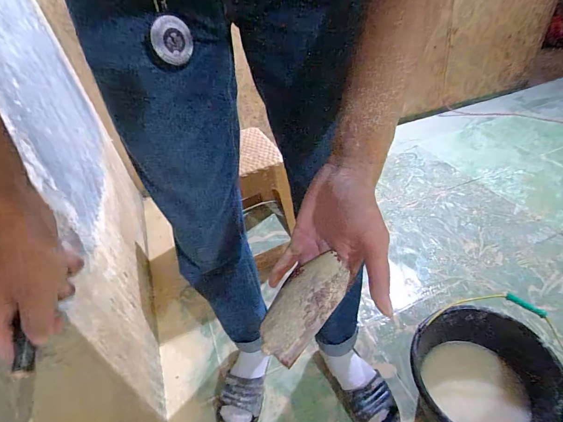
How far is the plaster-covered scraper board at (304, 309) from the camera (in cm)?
28.7
